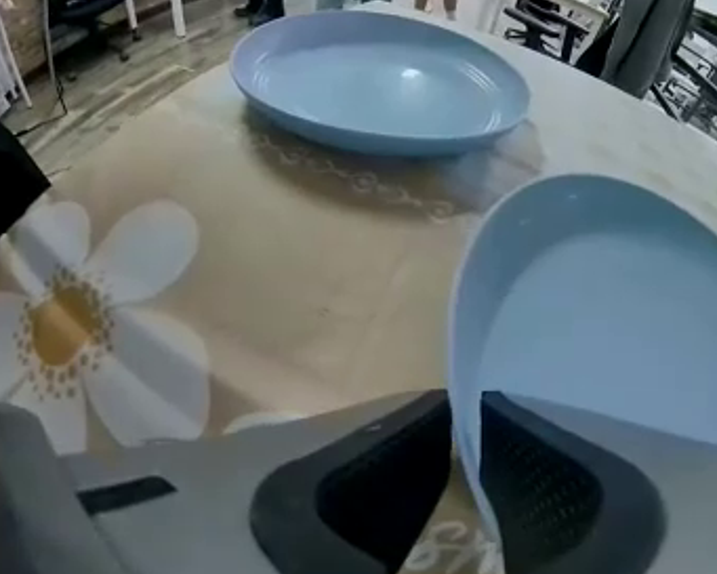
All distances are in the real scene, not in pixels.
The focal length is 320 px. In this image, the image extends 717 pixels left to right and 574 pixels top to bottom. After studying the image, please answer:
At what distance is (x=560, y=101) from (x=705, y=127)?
4.101 m

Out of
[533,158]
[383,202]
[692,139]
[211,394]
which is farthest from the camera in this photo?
[692,139]

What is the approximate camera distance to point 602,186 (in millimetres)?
151

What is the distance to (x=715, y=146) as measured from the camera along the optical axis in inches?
11.40

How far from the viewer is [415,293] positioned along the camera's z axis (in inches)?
6.27

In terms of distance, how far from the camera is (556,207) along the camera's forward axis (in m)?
0.154

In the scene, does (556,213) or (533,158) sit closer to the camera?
(556,213)

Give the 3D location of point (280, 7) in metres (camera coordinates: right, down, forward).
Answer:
(-0.823, -2.232, 2.160)

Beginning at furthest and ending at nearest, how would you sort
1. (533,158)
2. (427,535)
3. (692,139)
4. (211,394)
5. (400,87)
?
1. (692,139)
2. (400,87)
3. (533,158)
4. (211,394)
5. (427,535)

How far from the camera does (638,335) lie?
5.31 inches

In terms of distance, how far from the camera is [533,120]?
253 millimetres

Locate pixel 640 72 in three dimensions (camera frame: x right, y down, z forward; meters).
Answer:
(0.950, -0.766, 0.667)

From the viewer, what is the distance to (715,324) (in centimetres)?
12.2

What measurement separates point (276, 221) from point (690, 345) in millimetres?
258

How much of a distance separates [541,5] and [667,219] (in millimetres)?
3461

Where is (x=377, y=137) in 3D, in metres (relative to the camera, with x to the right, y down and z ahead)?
(0.007, -0.083, 0.169)

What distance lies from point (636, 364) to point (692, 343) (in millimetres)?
53

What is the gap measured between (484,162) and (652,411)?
201 mm

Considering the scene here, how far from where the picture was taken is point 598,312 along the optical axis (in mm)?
143

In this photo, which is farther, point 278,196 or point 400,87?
point 400,87

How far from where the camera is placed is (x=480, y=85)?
0.247 meters

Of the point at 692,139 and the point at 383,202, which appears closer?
the point at 383,202

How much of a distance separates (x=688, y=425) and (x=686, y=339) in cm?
5.4
